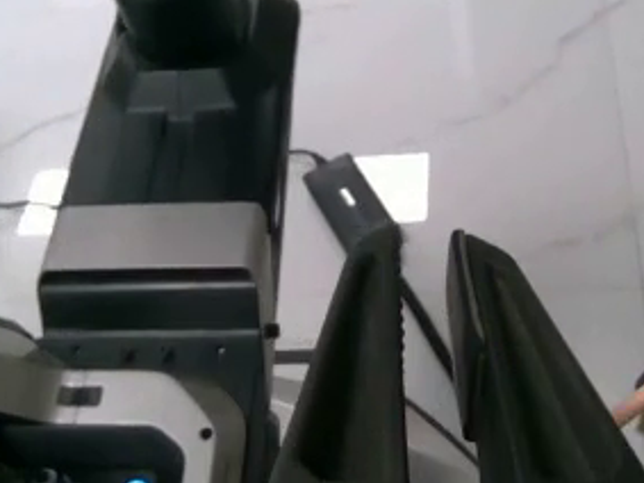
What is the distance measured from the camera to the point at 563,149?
4.401 feet

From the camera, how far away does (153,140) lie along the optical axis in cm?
53.5

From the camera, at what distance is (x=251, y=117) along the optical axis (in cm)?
53.2

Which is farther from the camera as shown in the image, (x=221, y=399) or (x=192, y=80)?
(x=192, y=80)

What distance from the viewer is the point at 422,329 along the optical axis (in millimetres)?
1185

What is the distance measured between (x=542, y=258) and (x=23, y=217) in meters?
1.02

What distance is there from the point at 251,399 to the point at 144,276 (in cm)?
10.6

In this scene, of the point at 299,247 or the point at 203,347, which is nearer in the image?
the point at 203,347

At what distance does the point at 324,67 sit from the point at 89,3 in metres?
0.68

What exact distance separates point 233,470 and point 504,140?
1.09 meters

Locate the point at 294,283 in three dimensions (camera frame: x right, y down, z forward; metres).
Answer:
(-0.044, 0.073, 1.281)

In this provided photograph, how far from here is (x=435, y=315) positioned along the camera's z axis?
1.19 meters

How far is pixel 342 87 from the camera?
153.6cm

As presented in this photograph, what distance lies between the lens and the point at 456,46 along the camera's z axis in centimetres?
153.7

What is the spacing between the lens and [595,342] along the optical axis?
3.681ft

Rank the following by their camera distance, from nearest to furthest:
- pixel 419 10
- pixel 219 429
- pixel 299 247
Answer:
pixel 219 429, pixel 299 247, pixel 419 10

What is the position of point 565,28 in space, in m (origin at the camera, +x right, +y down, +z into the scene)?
(0.503, -0.438, 1.507)

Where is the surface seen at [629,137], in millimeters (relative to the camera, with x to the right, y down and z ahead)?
(563, -190, 1325)

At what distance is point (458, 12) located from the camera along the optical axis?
1.59 metres

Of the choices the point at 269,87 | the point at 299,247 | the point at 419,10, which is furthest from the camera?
the point at 419,10

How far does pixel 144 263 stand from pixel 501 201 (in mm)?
937

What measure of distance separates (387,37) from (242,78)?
111.3 cm

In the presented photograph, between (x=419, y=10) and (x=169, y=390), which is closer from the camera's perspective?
(x=169, y=390)
